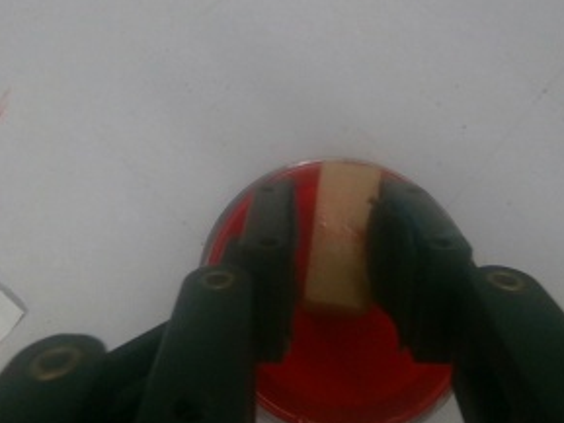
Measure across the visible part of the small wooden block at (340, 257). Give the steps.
Real span ≈ 3.3 cm
Opposite edges: (336, 313), (348, 163)
Span in pixels = √((348 − 336)² + (313 − 163)²) = 150 px
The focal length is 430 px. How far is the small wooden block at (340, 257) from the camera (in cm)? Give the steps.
Depth = focal length × real span ÷ span in pixels = 430 × 3.3 ÷ 150 = 9.5 cm
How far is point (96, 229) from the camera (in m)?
0.13
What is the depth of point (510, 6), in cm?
17.9
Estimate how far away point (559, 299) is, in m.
0.14
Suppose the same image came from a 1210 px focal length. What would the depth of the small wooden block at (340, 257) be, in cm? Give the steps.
Depth = focal length × real span ÷ span in pixels = 1210 × 3.3 ÷ 150 = 26.6 cm
